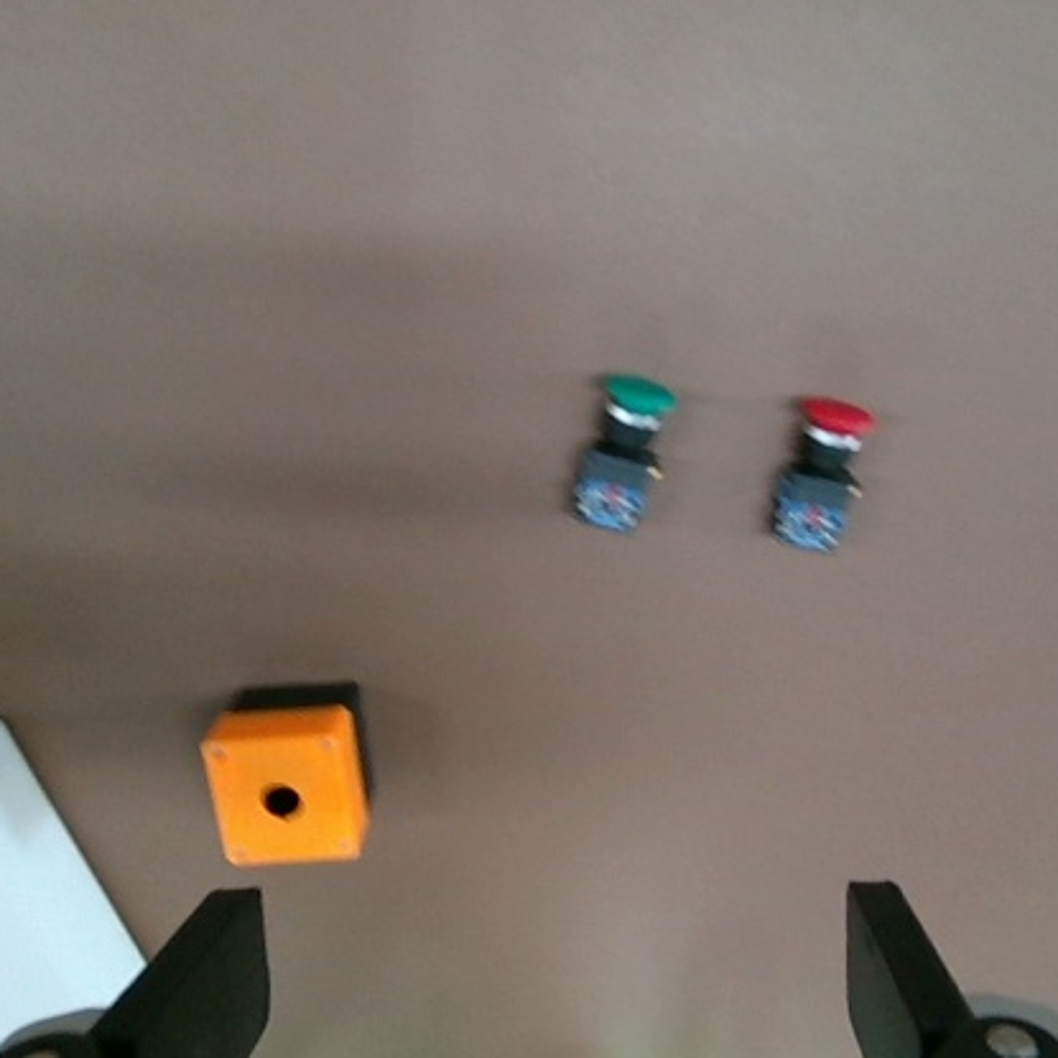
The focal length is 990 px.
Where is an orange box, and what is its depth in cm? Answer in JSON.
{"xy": [286, 768], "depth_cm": 53.3}
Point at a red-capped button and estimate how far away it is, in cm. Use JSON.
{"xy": [834, 416], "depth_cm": 52.3}
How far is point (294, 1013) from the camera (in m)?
0.668
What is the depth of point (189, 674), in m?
0.577
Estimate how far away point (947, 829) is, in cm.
64.2
